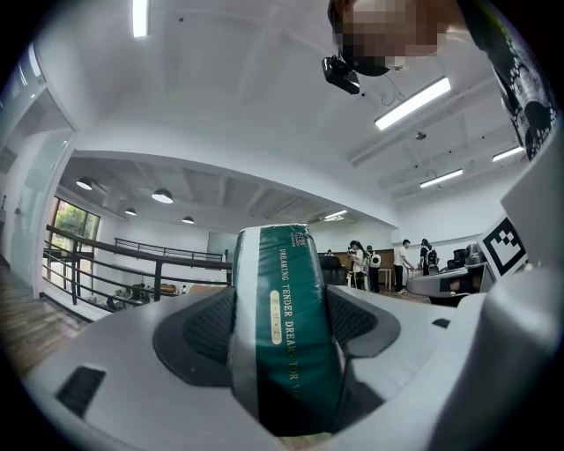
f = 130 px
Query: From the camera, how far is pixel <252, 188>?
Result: roughly 488.3 centimeters
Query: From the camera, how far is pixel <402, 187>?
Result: roughly 355.6 centimeters
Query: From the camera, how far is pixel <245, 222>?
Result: roughly 678.5 centimeters
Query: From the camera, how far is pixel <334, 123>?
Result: roughly 222.9 centimeters
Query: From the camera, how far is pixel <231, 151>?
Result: roughly 159.9 centimeters
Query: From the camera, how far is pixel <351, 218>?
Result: roughly 522.5 centimeters
